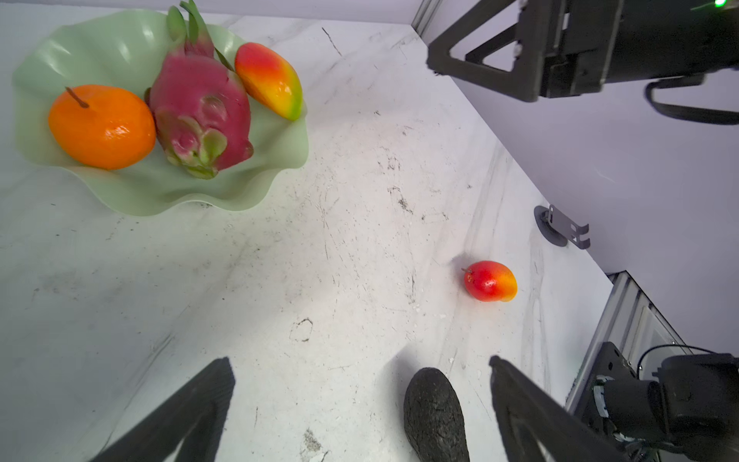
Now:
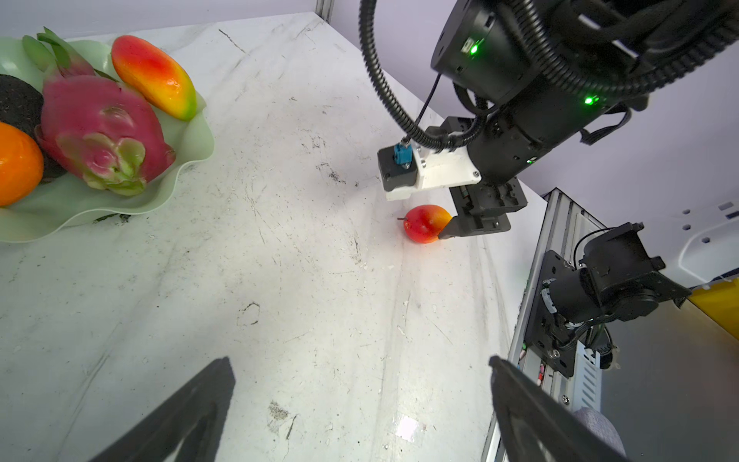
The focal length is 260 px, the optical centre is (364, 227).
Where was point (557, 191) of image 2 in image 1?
[625, 274]
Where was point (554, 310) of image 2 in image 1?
[606, 414]
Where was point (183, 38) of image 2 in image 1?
[289, 30]
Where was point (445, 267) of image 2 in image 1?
[496, 330]
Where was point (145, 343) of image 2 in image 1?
[206, 334]
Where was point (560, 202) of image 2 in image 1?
[628, 288]
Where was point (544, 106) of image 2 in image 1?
moved
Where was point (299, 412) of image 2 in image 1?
[330, 449]
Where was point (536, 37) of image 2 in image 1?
moved
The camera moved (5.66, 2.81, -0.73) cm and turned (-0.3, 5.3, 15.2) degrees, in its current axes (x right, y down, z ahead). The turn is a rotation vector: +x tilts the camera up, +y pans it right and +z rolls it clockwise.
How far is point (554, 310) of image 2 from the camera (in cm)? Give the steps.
In image 1: (606, 414)
Lens distortion: small, but non-square pixels can throw off triangulation
Estimated depth ≈ 38.3 cm
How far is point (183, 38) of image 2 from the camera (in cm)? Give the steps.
In image 1: (289, 30)
Lens distortion: small, but non-square pixels can throw off triangulation
Estimated depth ≈ 43.6 cm
